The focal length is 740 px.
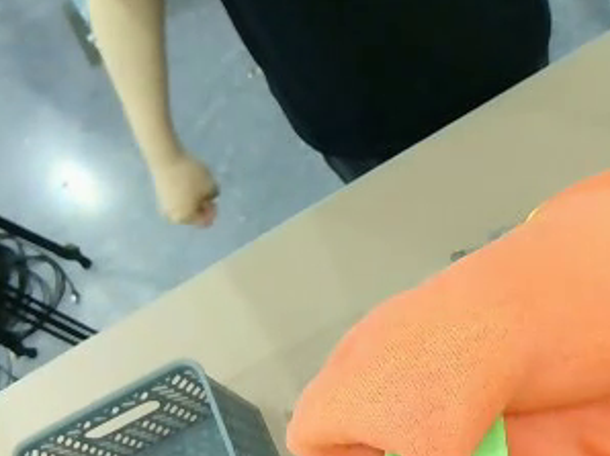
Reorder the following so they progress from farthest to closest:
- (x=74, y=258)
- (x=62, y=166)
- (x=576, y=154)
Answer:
(x=62, y=166), (x=74, y=258), (x=576, y=154)

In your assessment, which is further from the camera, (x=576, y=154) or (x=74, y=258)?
(x=74, y=258)

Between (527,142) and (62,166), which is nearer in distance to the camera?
(527,142)

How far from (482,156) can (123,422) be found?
1.435 feet

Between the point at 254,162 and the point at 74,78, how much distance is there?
0.779 metres

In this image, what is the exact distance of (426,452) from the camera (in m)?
0.115

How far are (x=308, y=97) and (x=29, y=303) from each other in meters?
1.030

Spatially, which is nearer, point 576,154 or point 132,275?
point 576,154

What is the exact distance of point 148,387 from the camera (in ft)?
2.042

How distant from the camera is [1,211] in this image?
2162 mm

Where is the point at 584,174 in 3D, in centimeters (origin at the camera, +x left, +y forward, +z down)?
(-26.5, 67.1, -4.9)

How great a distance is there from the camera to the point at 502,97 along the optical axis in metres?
0.731

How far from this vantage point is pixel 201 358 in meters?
0.743

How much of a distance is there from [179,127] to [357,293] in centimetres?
141.2

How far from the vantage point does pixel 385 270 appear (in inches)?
27.82

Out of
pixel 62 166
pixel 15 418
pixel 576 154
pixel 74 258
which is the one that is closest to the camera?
pixel 576 154

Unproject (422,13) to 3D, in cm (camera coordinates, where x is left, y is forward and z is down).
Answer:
(-10.9, 67.9, -20.4)

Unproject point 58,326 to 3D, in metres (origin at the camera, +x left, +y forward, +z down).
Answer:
(0.571, 1.645, 0.228)

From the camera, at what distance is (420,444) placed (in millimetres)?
115

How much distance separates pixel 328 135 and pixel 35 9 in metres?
2.066

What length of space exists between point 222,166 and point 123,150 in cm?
34.1

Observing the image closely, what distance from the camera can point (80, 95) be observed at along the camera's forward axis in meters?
2.229

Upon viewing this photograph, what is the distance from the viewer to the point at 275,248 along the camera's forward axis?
75.9 cm
